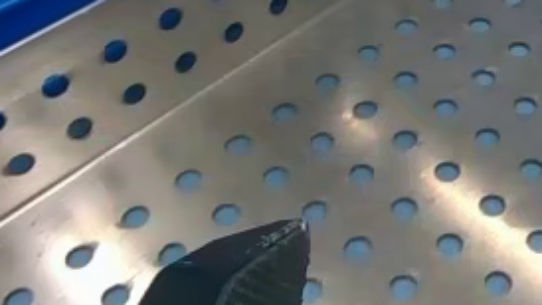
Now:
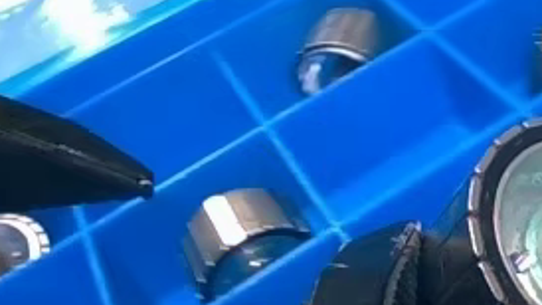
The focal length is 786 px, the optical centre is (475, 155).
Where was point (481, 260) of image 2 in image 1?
moved
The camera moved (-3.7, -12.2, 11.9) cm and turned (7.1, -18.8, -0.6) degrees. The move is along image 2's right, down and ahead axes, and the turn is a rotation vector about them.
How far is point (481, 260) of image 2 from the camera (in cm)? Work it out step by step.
Match in image 1: it moved, so can't triangulate
Depth ~ 8.6 cm
